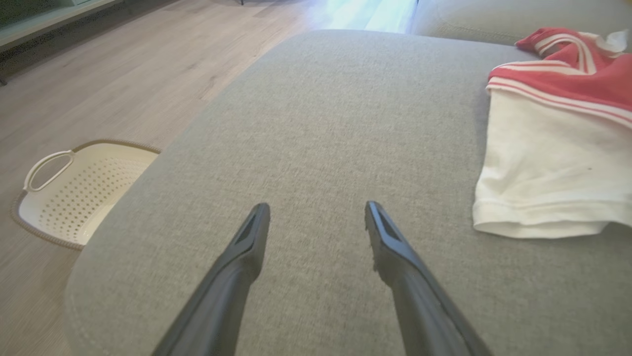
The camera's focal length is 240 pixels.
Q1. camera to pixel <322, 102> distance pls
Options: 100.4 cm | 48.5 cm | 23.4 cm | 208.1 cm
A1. 23.4 cm

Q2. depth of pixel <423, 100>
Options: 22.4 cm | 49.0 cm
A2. 22.4 cm

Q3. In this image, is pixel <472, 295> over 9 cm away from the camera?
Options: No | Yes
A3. Yes

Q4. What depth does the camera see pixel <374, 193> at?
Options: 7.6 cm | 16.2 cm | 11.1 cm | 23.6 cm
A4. 16.2 cm

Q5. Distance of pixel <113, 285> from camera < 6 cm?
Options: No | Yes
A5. No

